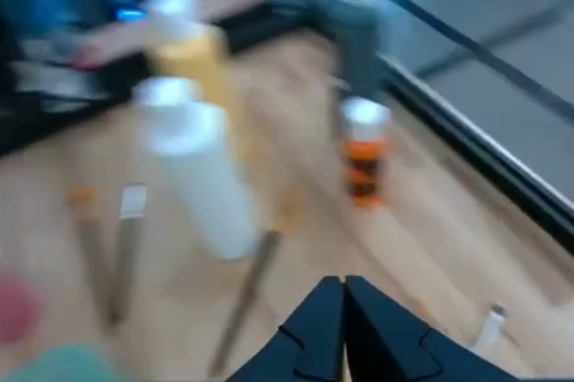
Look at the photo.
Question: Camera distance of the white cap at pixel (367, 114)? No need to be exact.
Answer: about 12 inches

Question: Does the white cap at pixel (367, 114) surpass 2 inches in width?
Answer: no

